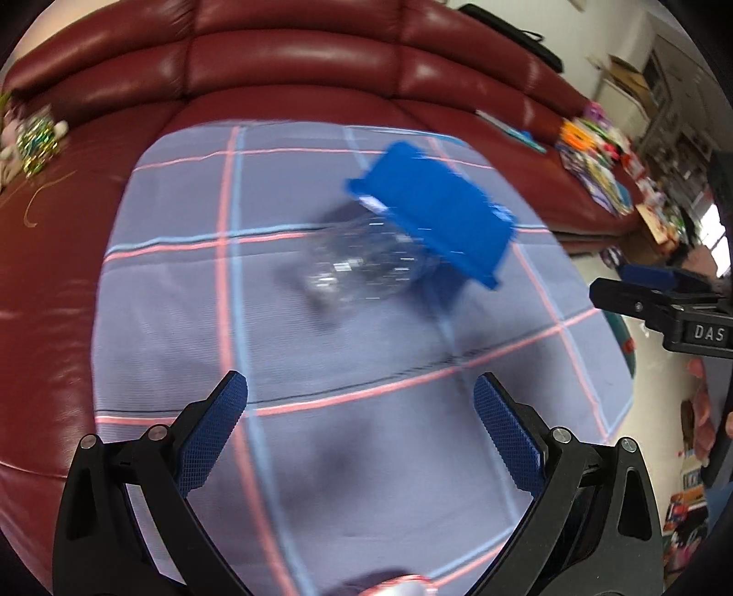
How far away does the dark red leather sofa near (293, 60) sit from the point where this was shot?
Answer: I'd say 623 mm.
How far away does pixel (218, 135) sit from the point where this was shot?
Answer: I'd say 325 mm.
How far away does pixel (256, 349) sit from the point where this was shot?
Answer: I'd say 187 mm.
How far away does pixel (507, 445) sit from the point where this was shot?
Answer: I'd say 76 mm.
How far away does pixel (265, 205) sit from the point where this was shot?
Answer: I'd say 265 mm.
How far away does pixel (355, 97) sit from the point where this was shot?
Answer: I'd say 689 mm.
